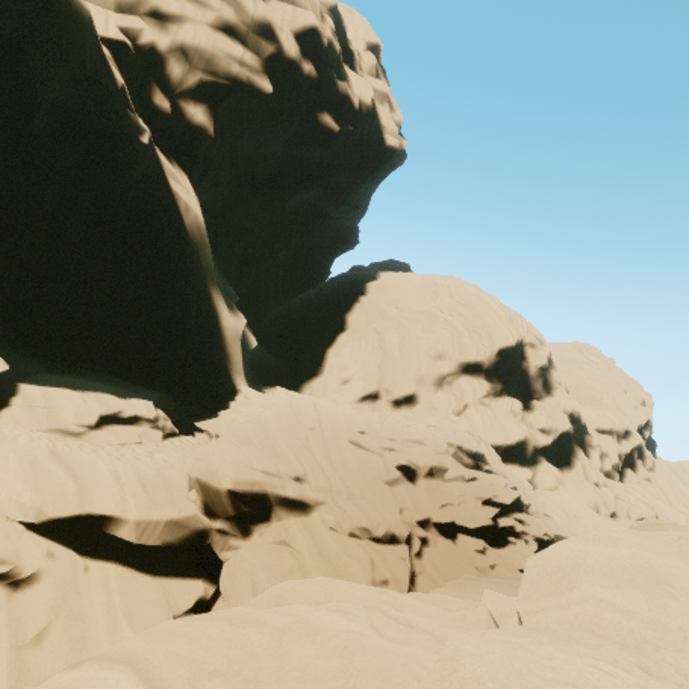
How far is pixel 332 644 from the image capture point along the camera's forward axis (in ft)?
14.8

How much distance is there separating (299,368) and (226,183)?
36.5 ft

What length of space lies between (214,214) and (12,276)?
11930 millimetres

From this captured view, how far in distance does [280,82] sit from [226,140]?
4627 mm

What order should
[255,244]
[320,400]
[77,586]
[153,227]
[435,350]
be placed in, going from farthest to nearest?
1. [255,244]
2. [435,350]
3. [320,400]
4. [153,227]
5. [77,586]

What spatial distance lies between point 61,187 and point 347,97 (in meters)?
22.4

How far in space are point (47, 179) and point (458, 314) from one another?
2243cm

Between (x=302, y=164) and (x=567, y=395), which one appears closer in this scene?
(x=302, y=164)

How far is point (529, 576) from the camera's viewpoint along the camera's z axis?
3651 mm

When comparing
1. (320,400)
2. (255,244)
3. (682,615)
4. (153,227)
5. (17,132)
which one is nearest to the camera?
(682,615)

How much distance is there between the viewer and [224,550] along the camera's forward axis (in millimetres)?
12338

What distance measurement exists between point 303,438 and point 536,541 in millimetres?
10724

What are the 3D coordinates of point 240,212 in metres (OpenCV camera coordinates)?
(-6.13, -7.87, 28.06)

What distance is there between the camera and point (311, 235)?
120ft

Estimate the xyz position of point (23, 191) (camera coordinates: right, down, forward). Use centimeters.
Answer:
(-1097, -531, 1649)

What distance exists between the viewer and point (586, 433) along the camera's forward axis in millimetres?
37121

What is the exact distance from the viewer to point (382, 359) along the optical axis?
26.9 m

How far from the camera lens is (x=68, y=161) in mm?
17247

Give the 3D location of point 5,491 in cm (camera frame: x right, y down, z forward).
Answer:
(-683, 288, 1038)

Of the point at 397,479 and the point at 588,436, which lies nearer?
the point at 397,479

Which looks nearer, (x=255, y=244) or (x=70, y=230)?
(x=70, y=230)

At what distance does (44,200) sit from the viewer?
55.5 feet

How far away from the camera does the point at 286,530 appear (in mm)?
13025
